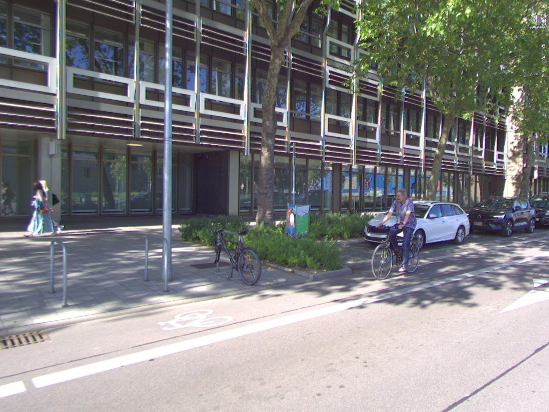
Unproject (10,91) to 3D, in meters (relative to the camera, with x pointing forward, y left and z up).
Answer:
(12.80, 8.10, 3.40)

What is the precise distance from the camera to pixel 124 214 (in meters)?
19.2

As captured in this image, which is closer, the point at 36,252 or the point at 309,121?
the point at 36,252

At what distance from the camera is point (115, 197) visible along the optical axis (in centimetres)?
1944

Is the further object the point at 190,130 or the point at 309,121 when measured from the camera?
the point at 309,121

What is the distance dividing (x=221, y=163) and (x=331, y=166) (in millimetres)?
7605

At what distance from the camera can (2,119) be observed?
12.8 meters

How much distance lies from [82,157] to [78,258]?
13.9 m

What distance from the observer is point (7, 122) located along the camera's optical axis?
12.7 meters

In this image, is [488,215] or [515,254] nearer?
[515,254]

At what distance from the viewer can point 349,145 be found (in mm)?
23390

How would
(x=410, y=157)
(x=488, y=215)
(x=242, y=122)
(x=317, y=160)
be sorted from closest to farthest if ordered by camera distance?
(x=488, y=215) → (x=242, y=122) → (x=317, y=160) → (x=410, y=157)

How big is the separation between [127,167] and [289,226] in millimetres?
10736

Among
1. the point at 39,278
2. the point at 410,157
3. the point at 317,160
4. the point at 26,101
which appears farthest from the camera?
the point at 410,157

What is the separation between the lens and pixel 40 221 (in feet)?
40.4

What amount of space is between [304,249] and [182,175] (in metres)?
15.5

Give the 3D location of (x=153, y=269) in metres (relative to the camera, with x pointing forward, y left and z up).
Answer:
(8.31, 2.43, -1.23)

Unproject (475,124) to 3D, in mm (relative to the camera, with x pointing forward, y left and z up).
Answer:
(35034, -17769, 6909)

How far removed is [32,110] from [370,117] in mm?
20822

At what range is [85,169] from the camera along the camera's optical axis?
2157 centimetres

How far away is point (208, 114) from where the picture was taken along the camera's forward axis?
18255 mm

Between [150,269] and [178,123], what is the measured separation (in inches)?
402

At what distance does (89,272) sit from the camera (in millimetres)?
7853
